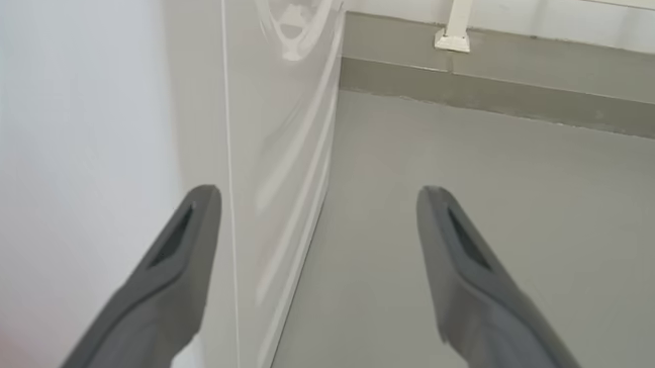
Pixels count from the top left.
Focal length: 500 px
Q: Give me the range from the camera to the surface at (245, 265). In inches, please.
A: Maybe 12.6 inches.
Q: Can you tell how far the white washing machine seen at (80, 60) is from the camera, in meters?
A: Around 0.166 meters.
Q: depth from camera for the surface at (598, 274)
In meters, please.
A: The surface at (598, 274) sits about 0.682 meters away.
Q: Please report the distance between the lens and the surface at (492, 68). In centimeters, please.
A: The depth is 100.2 centimeters.
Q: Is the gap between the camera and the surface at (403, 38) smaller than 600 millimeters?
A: no
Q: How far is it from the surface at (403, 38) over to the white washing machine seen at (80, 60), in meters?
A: Approximately 0.973 meters.
